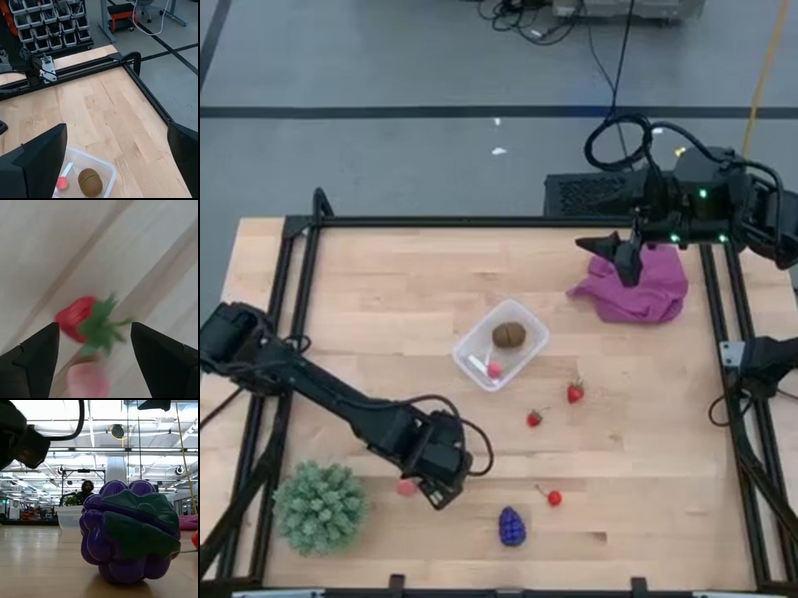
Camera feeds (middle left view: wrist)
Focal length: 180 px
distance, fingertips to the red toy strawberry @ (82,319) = 2 centimeters
